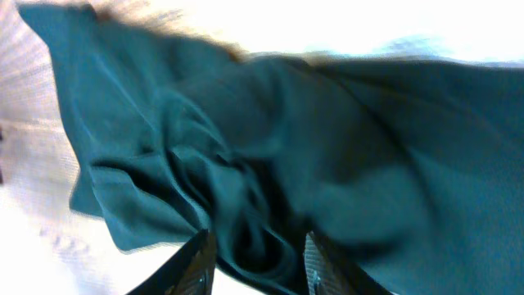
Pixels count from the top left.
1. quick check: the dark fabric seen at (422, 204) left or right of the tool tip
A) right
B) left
A
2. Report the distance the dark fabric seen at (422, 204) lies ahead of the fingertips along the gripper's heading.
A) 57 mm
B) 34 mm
B
